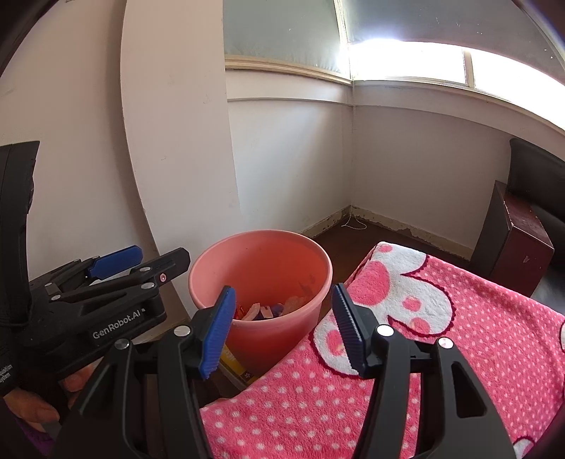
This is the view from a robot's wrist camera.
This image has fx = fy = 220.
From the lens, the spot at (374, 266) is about thirty-four centimetres away.
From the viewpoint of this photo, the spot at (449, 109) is seventy-five centimetres away.
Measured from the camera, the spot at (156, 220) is forty-eight centimetres away.
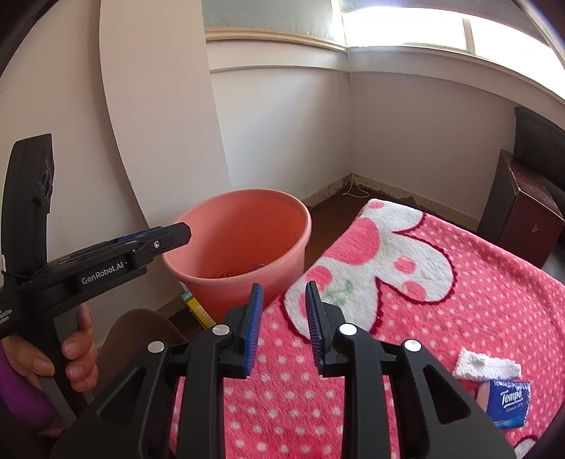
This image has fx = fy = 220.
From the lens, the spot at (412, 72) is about seventy-six centimetres away.
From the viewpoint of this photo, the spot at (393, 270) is twenty-five centimetres away.
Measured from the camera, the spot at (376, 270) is twenty-five centimetres away.
